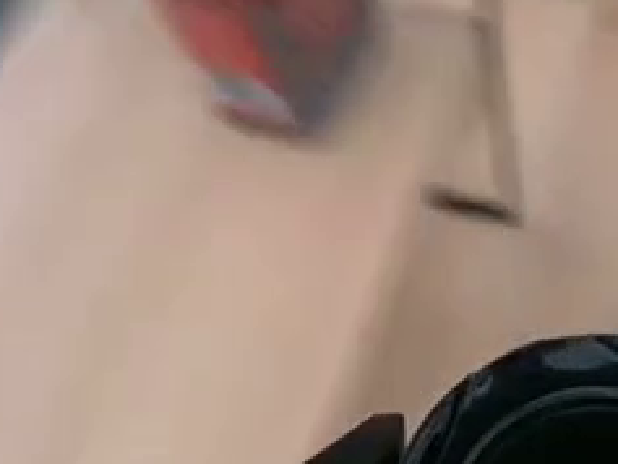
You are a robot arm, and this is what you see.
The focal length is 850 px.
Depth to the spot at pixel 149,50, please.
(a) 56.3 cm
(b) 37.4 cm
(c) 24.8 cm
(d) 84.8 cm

b

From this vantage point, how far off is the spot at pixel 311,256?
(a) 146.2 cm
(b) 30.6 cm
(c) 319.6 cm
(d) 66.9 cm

b

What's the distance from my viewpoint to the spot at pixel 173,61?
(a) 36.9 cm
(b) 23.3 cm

a

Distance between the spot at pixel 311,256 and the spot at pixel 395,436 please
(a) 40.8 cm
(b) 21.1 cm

b

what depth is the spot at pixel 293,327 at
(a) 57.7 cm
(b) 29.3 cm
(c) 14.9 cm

b

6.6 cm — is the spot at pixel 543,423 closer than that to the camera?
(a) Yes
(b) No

b

